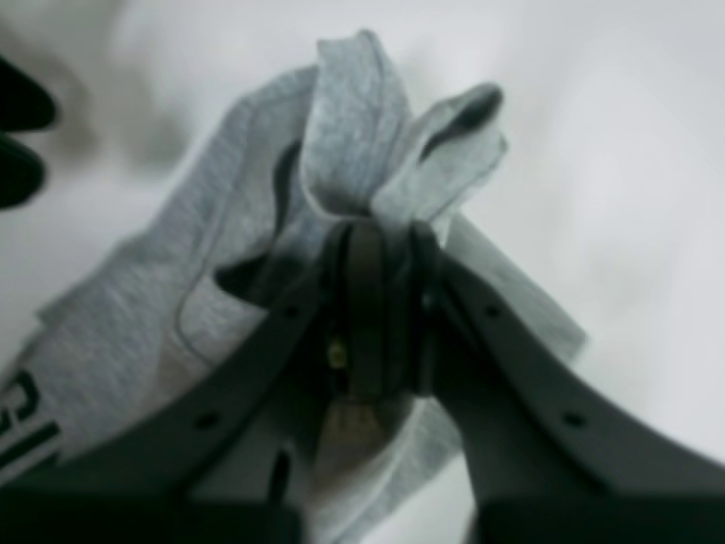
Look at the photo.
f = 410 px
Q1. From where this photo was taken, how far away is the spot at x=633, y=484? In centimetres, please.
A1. ~4.5 cm.

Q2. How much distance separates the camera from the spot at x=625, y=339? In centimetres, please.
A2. ~18.5 cm.

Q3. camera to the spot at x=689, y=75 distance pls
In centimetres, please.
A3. ~20.3 cm.

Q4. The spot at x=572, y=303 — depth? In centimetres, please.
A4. ~19.0 cm.

